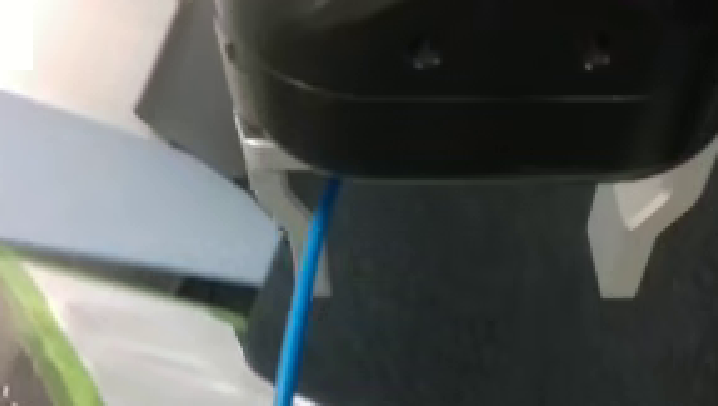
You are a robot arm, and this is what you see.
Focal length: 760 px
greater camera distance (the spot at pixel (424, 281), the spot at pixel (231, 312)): the spot at pixel (231, 312)
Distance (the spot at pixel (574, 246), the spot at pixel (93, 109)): 42.0 inches
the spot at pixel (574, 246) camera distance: 28.0 inches
